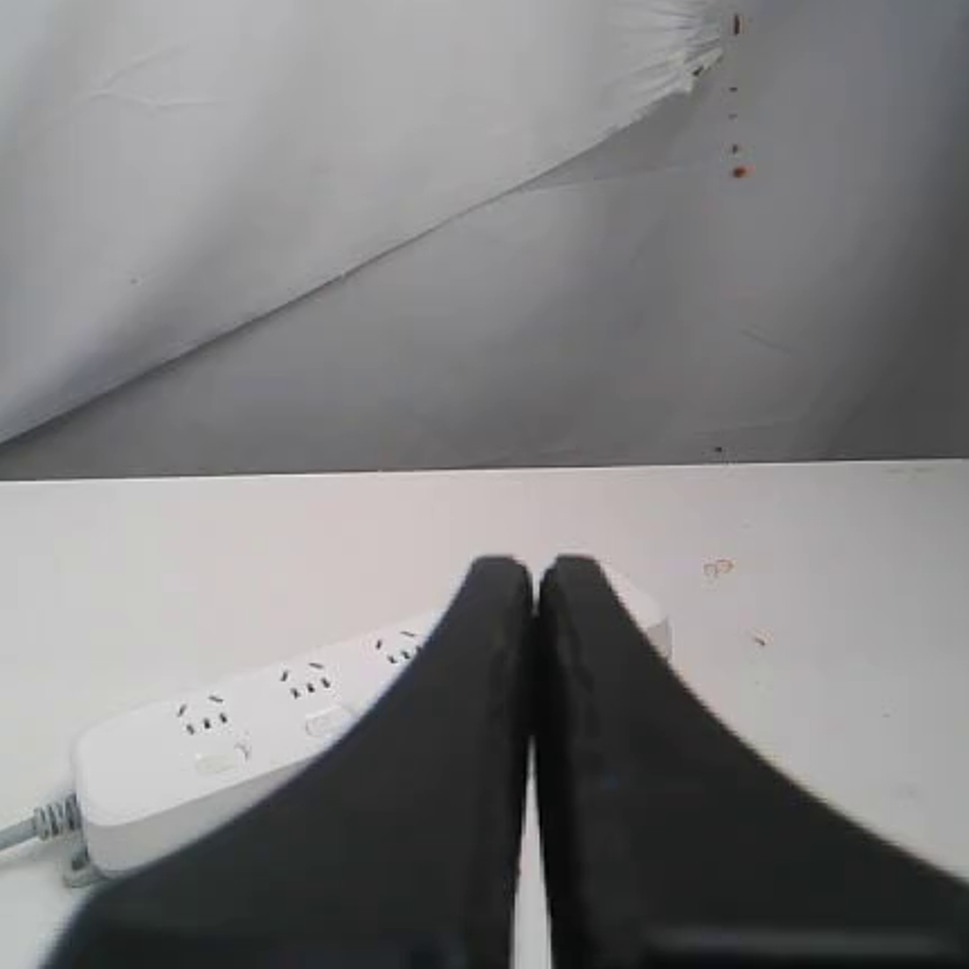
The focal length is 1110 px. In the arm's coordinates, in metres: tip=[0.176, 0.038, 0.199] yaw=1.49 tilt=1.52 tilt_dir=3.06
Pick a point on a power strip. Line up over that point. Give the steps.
Power strip: pixel (169, 767)
Where the gripper would land: below the image
Error right in the image ≈ -0.143 m
Error up in the image ≈ 0.228 m
Image right, in the arm's axes = (cos(yaw), sin(yaw)) = (cos(1.49), sin(1.49)) = (0.081, 0.997)
Image up, in the arm's axes = (-sin(yaw), cos(yaw)) = (-0.997, 0.081)
Move = error right · image right + error up · image up = -0.143 · (0.081, 0.997) + 0.228 · (-0.997, 0.081) = (-0.239, -0.124) m
Target = tip + move = (0.176, 0.038) + (-0.239, -0.124) = (-0.063, -0.086) m
Length of the move = √((-0.239)² + (-0.124)²) = 0.269 m
Lined up to begin with (within 0.02 m)? 0.269 ≥ 0.02, so no
